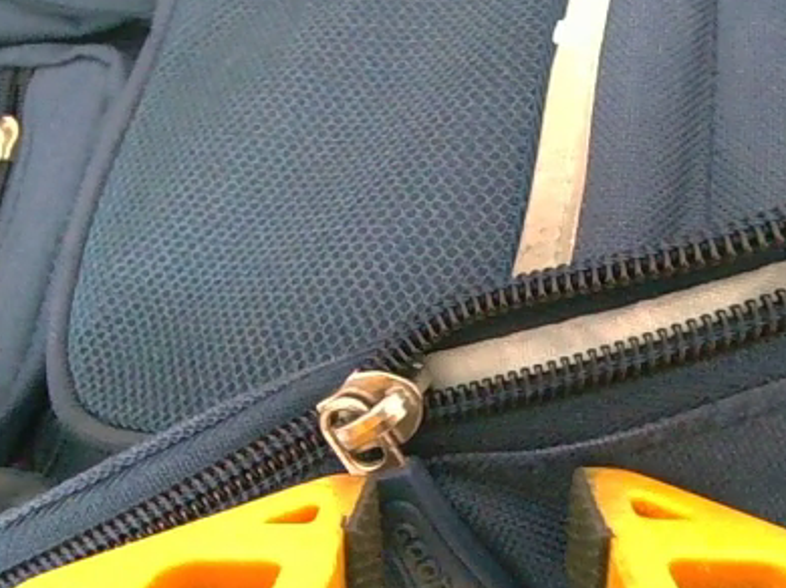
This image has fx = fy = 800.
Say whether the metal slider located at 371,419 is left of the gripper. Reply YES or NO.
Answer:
YES
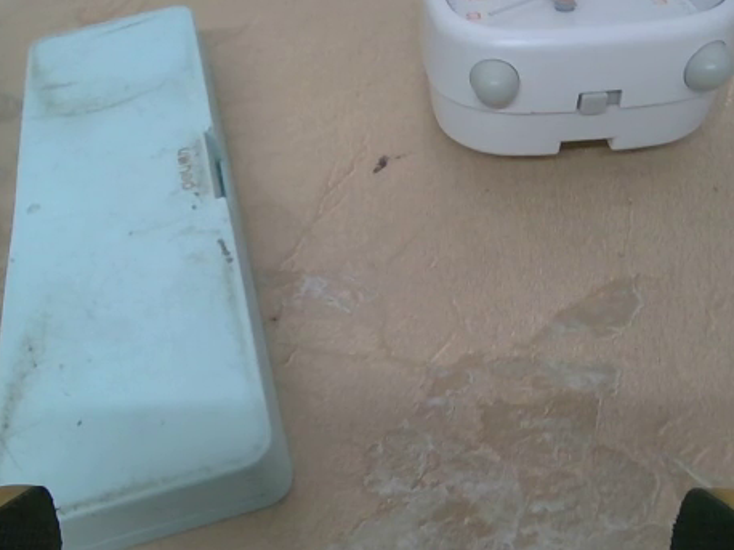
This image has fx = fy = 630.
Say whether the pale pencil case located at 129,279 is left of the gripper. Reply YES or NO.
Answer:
YES
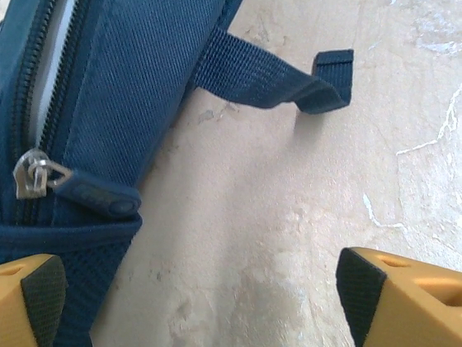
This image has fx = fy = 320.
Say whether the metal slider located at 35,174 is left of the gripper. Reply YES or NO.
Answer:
YES
